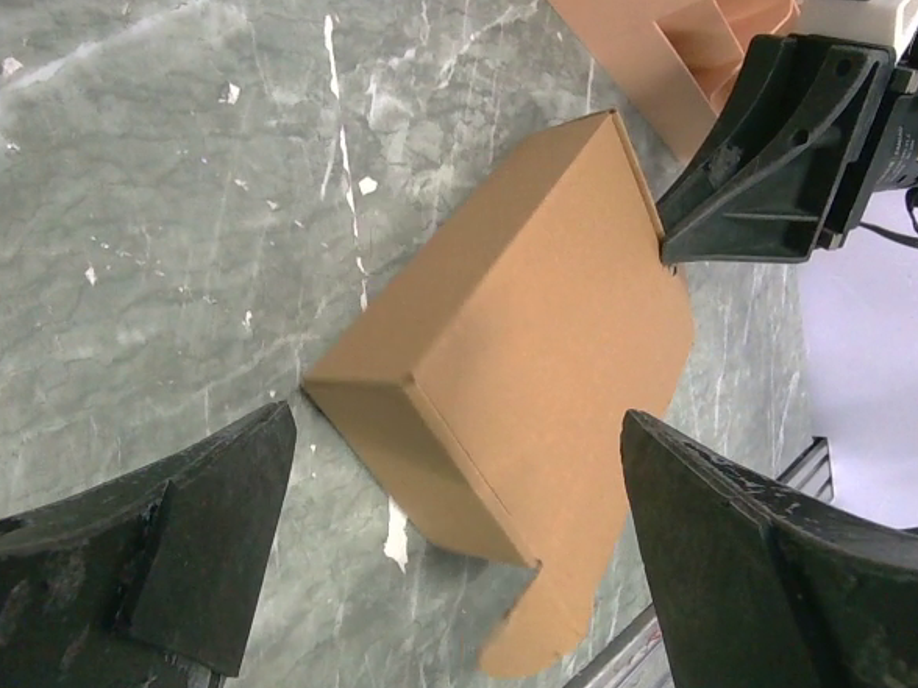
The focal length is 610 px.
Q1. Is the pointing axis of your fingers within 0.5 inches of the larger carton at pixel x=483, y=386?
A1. Nope.

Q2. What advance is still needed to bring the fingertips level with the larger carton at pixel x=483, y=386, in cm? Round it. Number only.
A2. 4

